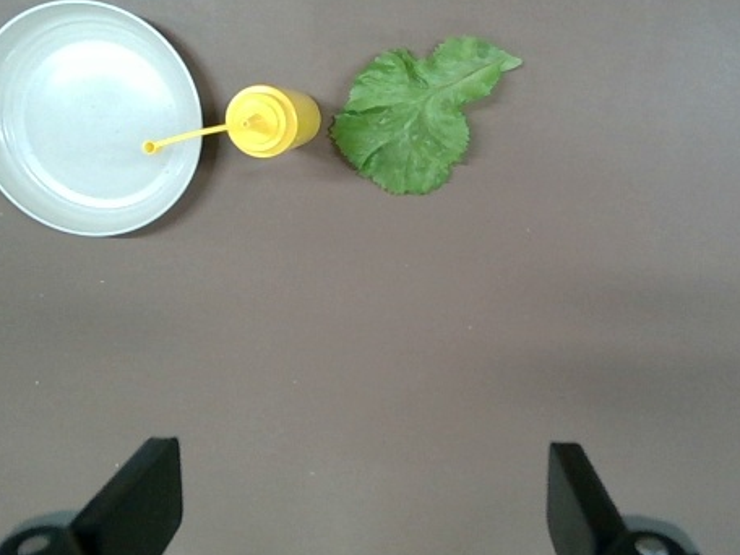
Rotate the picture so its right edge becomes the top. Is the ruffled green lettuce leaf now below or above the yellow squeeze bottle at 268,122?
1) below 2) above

2) above

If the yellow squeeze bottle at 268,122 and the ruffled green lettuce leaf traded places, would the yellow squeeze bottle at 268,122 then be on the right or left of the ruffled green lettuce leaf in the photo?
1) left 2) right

2) right

